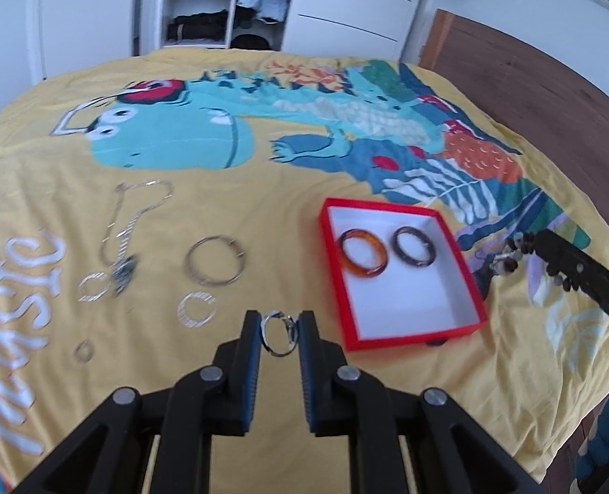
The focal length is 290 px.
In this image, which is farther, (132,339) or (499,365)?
(499,365)

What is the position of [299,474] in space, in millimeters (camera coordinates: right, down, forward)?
(1, 203, 196)

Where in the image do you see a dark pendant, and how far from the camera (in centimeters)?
[124,275], 28.3 centimeters

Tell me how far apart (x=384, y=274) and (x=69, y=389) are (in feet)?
1.298

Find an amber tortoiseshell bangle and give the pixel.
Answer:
[364,254]

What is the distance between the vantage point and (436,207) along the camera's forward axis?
491mm

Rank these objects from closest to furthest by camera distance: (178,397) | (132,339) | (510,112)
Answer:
(178,397) < (132,339) < (510,112)

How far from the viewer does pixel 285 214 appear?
0.398 metres

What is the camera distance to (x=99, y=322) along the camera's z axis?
0.781ft

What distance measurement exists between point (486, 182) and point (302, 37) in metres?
1.218

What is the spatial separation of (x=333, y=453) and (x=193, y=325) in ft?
0.624

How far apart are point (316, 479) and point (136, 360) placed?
0.671 ft

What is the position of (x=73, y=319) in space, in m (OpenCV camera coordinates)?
(-0.246, 0.080, 0.228)

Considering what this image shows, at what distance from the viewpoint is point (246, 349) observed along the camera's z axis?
0.283 ft

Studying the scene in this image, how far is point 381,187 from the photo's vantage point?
497 mm

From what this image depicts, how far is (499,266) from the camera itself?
41.8cm

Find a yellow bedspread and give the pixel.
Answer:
(51, 154)

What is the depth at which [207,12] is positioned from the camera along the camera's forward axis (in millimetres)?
1218

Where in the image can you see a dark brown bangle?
(415, 247)

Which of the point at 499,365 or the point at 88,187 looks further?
the point at 88,187

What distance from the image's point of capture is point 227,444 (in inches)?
7.90
